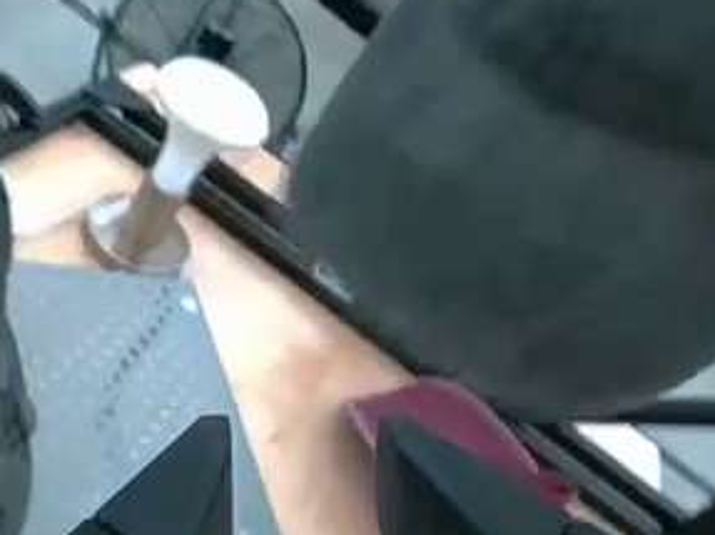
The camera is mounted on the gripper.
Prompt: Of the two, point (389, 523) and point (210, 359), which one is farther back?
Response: point (210, 359)

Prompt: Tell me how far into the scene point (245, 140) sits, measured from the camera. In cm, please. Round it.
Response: 61 cm

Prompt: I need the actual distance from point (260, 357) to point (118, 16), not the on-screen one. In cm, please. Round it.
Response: 173 cm

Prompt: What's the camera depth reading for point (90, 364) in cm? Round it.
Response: 41 cm

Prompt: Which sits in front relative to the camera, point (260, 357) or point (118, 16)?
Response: point (260, 357)

